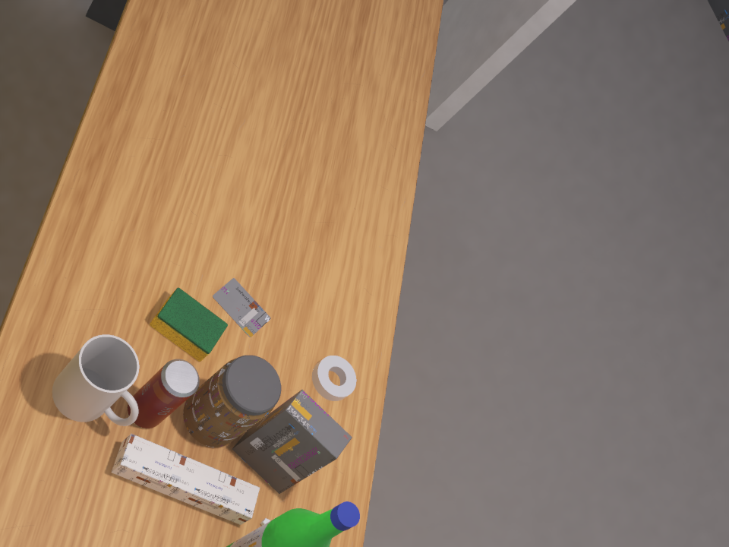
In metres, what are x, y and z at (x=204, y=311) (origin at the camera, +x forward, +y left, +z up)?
(1.587, 0.233, -0.055)

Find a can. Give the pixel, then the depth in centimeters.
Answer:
(165, 393), 140.2 centimeters

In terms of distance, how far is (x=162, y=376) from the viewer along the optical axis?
1.40 meters

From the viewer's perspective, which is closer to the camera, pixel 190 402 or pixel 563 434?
pixel 190 402

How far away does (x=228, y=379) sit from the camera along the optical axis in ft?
4.70

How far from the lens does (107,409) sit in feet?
4.75

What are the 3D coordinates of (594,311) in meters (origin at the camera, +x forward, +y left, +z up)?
(3.252, -0.689, -0.115)

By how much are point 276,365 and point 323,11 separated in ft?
2.47

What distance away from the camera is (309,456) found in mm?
1465

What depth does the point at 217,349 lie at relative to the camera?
1614mm

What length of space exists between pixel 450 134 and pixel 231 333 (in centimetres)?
176.1

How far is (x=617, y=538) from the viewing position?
9.533 ft

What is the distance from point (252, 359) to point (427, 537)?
50.17 inches

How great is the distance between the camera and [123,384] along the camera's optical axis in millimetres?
1439

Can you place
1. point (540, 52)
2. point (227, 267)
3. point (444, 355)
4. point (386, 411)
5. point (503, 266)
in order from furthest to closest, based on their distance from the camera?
point (540, 52) → point (503, 266) → point (444, 355) → point (386, 411) → point (227, 267)

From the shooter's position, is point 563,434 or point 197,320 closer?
point 197,320

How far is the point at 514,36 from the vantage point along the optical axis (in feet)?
9.46

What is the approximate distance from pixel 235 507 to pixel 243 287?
364 millimetres

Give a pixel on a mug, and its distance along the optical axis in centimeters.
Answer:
(104, 371), 148.1 centimeters
